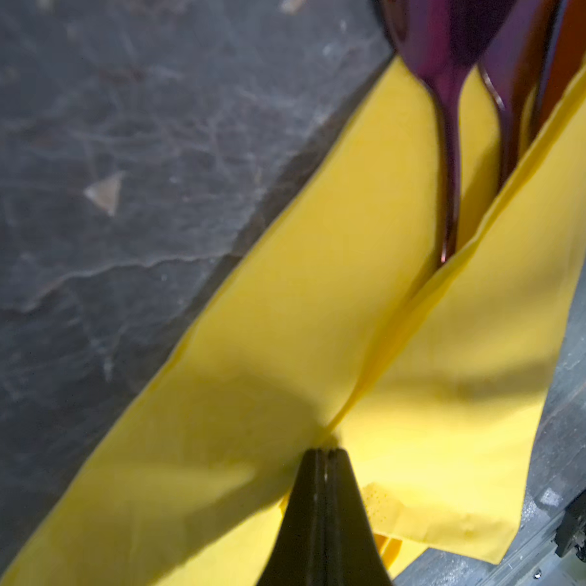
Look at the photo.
Prompt: up or down, gripper frame, gripper line to the purple spoon located at (442,33), how far
In cm, please.
Response: Up by 10.0 centimetres.

Prompt: What's the along-axis gap between the gripper tips and the purple spoon located at (442,33) in cm?
Response: About 1.4 centimetres.

Prompt: L/R offset to the purple spoon located at (442,33) from the tips in cm?
Response: Right by 2.4 centimetres.

